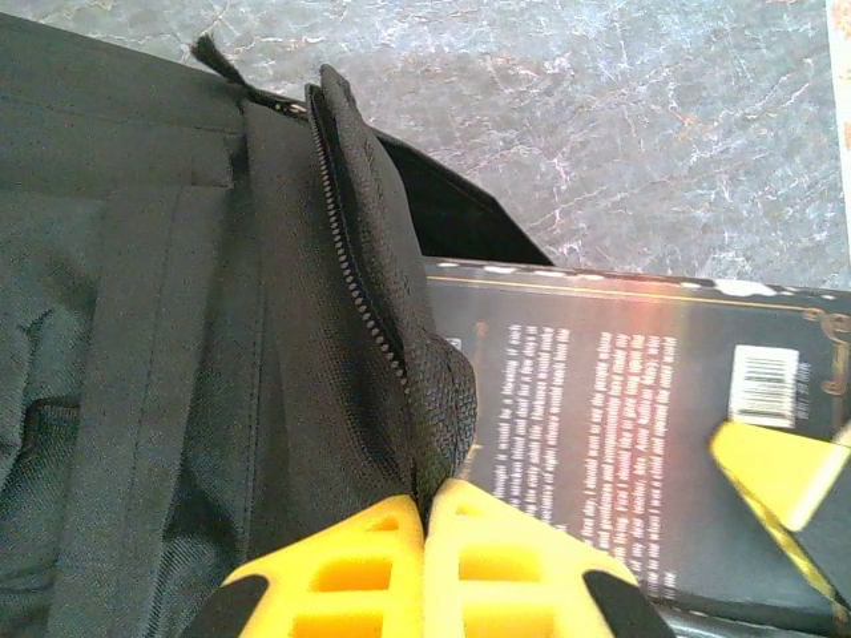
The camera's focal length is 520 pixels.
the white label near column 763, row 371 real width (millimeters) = 24
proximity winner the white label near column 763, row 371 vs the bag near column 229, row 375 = white label
